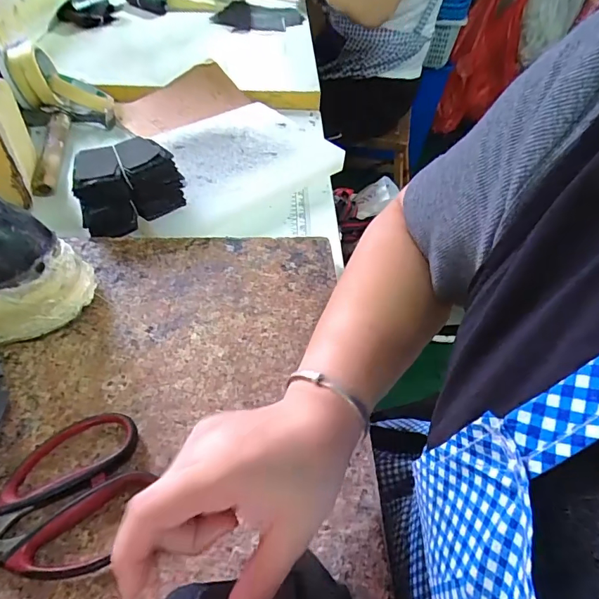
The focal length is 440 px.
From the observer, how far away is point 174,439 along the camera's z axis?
1.086ft

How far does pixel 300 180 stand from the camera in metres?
0.60

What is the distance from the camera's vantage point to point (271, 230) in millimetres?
561

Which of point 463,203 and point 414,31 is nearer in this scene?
point 463,203

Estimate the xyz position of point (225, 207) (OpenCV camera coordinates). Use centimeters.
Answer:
(-9.1, -11.3, 54.3)

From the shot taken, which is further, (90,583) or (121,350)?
(121,350)

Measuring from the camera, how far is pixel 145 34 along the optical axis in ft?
3.02

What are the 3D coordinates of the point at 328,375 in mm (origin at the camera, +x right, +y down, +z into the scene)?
(18, 46, 270)

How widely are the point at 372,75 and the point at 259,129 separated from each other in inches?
24.81

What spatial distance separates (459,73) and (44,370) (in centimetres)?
176.7

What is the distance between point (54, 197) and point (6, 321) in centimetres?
25.1

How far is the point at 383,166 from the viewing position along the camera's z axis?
5.342ft

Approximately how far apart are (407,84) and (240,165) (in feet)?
2.67

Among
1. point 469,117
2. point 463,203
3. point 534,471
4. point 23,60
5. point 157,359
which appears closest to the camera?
point 534,471

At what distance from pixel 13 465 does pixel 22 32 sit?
775mm

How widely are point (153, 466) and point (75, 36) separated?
909mm

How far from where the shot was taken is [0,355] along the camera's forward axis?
0.37 m

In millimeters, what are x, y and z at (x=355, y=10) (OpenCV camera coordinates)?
(154, -799, 1210)

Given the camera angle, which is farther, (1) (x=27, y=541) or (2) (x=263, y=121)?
(2) (x=263, y=121)

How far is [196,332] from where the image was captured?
397 millimetres

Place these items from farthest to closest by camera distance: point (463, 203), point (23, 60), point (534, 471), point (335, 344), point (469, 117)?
1. point (469, 117)
2. point (23, 60)
3. point (335, 344)
4. point (463, 203)
5. point (534, 471)

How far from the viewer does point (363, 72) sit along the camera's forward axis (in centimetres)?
111.7

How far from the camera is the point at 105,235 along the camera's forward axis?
0.48 metres
